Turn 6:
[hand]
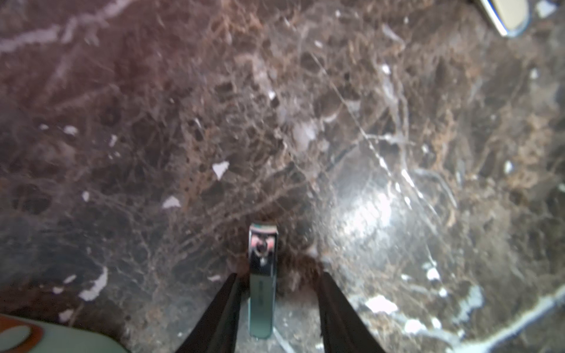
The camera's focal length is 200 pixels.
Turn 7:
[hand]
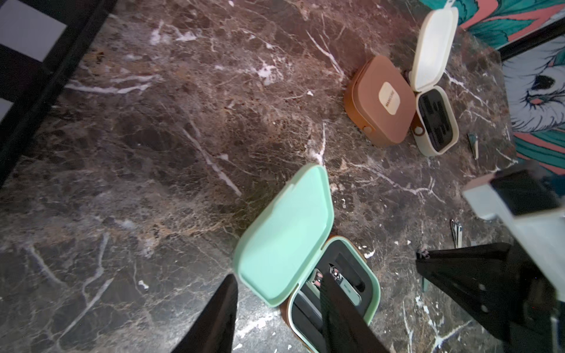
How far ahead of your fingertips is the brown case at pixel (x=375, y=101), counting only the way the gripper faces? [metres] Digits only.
0.226

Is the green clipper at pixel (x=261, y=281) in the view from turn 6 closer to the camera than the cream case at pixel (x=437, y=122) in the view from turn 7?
yes

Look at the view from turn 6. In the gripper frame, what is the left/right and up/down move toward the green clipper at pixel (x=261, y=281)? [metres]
left: 0.007; up: 0.007

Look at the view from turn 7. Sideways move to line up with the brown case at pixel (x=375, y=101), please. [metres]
right: 0.137

